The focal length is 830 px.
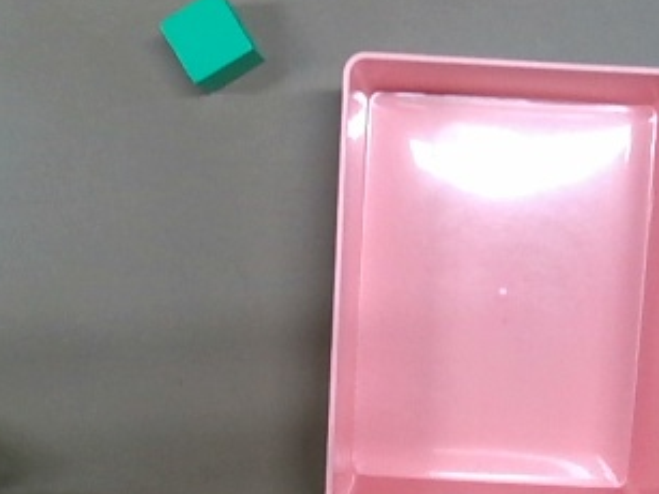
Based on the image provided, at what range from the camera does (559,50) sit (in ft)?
2.035

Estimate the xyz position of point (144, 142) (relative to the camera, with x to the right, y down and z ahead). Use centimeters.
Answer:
(-14.0, -7.9, 66.0)

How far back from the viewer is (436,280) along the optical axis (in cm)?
63.9

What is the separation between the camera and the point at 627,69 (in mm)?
527

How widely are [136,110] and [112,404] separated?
0.232 metres

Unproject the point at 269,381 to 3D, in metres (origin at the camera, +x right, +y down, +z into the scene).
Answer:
(-0.046, 0.107, 0.659)

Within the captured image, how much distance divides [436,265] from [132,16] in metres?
0.298

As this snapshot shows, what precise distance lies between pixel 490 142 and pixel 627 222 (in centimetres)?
12.2

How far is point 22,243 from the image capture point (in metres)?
0.675

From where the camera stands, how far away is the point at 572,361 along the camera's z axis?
63.1cm

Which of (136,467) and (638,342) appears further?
(136,467)

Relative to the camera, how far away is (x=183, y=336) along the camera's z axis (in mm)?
665

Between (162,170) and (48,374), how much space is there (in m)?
0.187

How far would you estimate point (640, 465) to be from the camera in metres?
0.612

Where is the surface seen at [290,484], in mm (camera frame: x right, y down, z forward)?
(-30, 191, 662)

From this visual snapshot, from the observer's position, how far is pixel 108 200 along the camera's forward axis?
66.6 centimetres

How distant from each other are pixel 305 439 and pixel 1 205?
30.0 cm

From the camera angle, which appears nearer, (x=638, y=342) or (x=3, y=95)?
(x=638, y=342)

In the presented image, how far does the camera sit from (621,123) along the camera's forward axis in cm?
61.7

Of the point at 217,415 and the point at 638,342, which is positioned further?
the point at 217,415

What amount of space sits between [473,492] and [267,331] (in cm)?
20.3
